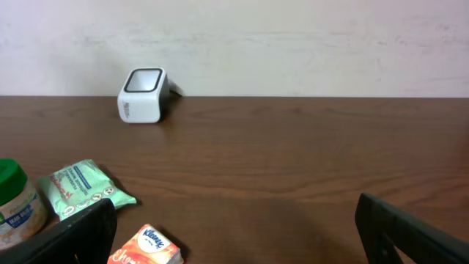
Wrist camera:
- How far are the gripper fingertips from the teal packet?
- 295 mm.
- What is the forward (approach-axis) distance from the jaw tips to the green cap?
- 134 mm.
- which way to nudge the arm for the green cap, left or right
- Left.
